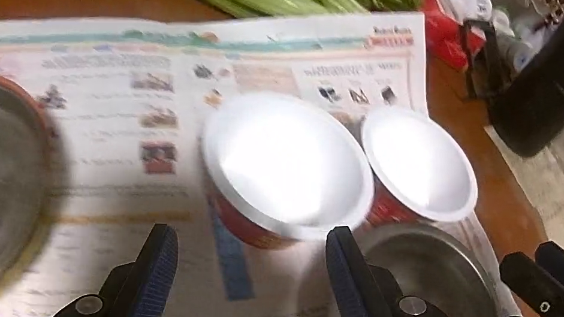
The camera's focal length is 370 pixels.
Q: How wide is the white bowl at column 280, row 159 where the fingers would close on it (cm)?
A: 10.8 centimetres
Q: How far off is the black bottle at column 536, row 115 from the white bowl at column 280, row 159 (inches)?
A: 14.3 inches
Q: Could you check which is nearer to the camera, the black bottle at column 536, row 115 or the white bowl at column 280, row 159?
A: the white bowl
